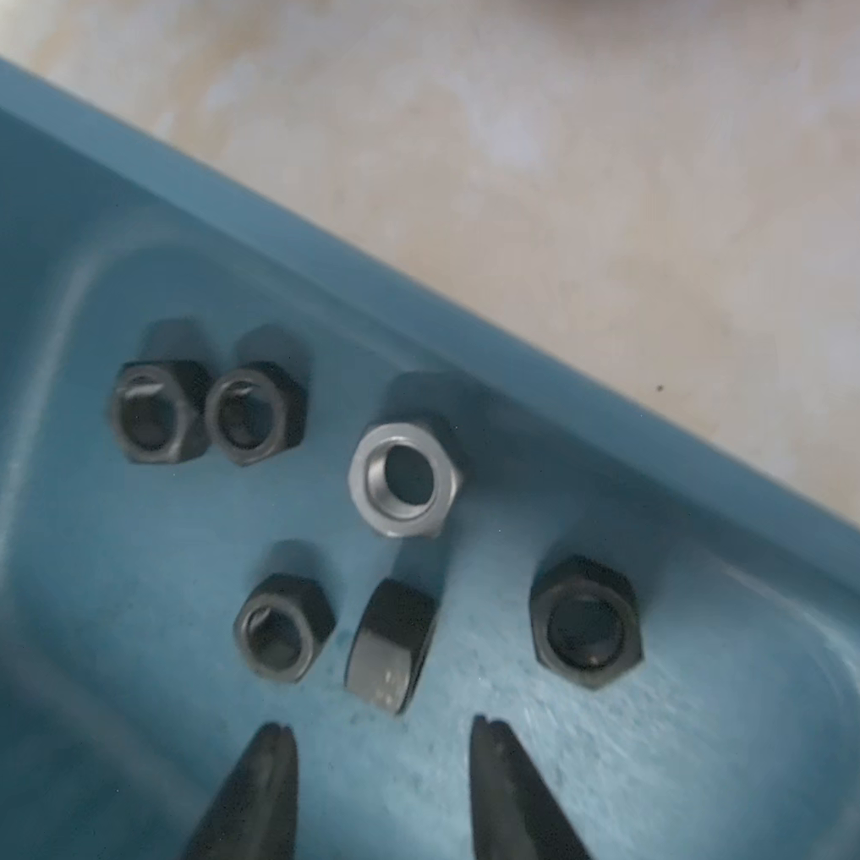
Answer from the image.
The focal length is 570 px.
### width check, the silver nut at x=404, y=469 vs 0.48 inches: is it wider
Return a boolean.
True

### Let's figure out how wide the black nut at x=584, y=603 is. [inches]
0.8

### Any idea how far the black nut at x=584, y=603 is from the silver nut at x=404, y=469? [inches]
1.8

